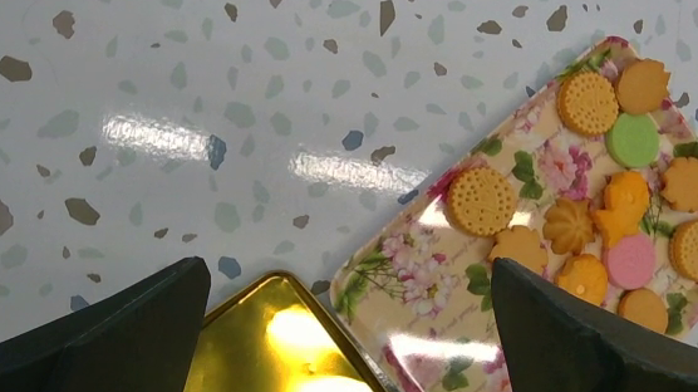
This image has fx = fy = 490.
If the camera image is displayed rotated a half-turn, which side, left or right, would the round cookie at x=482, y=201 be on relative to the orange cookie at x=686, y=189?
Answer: right
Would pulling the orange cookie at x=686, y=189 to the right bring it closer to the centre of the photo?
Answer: no
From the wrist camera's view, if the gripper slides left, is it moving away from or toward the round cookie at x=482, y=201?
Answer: away from
